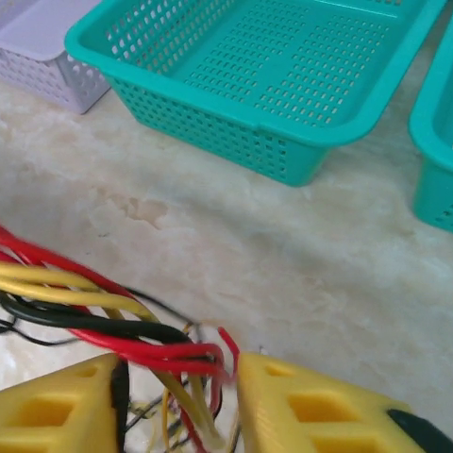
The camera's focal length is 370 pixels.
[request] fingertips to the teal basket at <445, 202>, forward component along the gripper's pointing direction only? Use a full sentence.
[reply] Along where the gripper points, the separation between its tips and the teal basket at <445, 202> is 16.7 centimetres.
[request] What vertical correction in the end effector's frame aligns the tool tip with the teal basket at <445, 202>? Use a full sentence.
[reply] For the arm to point straight at the teal basket at <445, 202>, its up/down shift in the end effector's frame is 2.1 centimetres down.
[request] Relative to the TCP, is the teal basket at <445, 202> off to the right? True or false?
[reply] True.
